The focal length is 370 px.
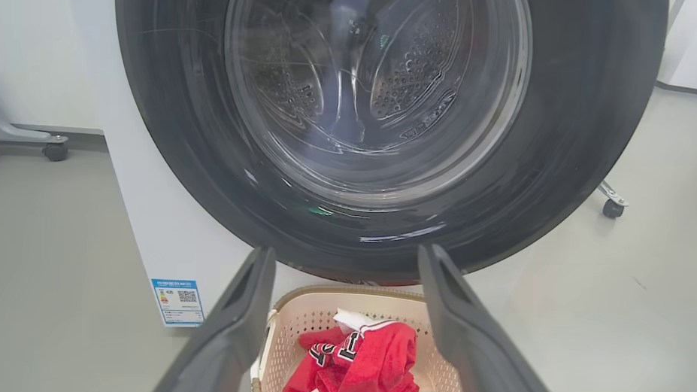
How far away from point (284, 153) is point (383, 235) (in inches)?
6.12

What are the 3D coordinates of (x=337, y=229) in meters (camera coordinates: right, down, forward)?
(-0.013, 0.042, 0.452)

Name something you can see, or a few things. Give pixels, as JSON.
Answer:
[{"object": "steel drum", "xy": [408, 63]}]

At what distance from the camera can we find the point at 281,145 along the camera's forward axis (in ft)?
1.433

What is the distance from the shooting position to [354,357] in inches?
16.36

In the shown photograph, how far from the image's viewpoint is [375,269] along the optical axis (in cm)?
44.8

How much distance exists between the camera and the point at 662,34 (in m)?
0.289

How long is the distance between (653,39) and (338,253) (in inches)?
14.02

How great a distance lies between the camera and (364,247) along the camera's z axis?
450mm

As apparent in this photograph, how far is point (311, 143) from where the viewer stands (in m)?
0.445

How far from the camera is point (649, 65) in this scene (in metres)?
0.301

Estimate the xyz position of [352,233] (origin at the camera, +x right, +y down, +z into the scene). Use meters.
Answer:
(0.006, 0.047, 0.453)

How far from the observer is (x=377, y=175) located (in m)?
0.451
